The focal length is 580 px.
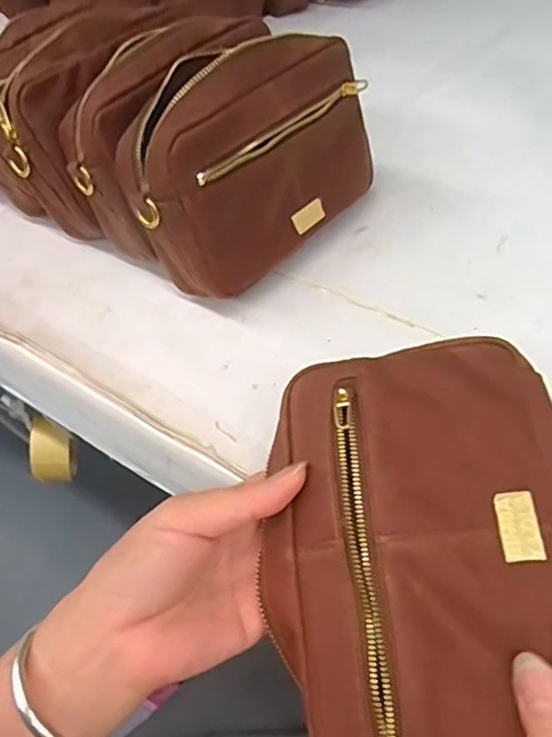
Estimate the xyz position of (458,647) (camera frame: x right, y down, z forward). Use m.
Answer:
(0.072, 0.111, 0.230)

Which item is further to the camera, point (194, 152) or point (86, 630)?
point (194, 152)

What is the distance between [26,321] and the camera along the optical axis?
0.430 meters

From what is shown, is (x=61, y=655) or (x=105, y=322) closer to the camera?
(x=61, y=655)

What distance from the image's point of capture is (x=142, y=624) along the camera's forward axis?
0.246 meters

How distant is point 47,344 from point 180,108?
184 millimetres

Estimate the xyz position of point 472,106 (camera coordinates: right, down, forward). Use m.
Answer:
(0.196, -0.260, 0.577)

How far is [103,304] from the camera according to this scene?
16.97 inches

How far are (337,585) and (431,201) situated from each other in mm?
355

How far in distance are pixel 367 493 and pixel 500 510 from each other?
0.056 meters

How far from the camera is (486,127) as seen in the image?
1.806 ft

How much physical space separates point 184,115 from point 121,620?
0.912 ft

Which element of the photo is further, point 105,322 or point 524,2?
point 524,2

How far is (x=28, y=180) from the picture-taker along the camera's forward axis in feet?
1.479

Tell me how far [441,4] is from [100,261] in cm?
60.6

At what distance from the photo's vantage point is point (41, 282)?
0.462 metres

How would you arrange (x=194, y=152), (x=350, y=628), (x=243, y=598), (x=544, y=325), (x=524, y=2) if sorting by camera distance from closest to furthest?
1. (x=350, y=628)
2. (x=243, y=598)
3. (x=194, y=152)
4. (x=544, y=325)
5. (x=524, y=2)

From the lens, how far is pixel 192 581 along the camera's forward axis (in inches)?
10.16

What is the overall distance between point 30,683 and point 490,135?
0.549 metres

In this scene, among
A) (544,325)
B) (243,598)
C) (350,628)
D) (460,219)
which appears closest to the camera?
(350,628)

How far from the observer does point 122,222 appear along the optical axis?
426 millimetres

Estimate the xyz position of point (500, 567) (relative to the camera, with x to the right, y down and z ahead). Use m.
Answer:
(0.091, 0.081, 0.235)

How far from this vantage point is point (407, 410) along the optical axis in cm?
26.9
